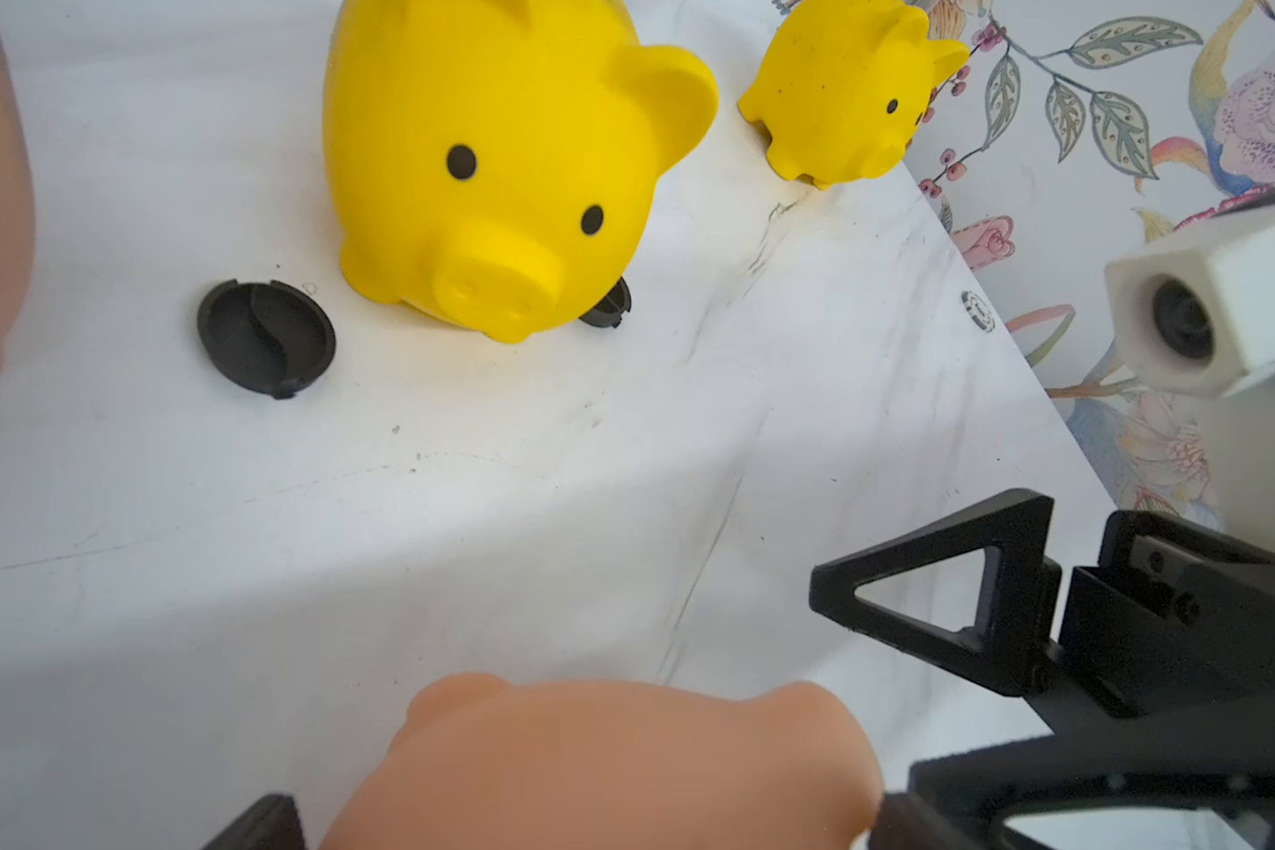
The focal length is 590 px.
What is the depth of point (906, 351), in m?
0.42
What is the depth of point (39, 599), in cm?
12.8
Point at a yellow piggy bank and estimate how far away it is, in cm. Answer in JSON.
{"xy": [506, 119], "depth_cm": 14.0}
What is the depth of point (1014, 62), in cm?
57.5
